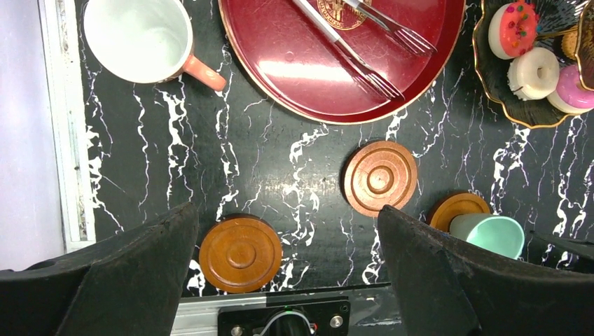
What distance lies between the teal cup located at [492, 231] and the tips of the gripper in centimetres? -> 40.1
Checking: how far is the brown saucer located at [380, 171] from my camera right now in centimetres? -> 42.0
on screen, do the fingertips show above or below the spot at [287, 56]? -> below
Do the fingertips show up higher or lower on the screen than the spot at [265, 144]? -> lower
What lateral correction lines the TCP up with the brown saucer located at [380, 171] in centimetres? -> right by 12.6
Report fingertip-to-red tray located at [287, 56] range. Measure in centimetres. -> 26.8
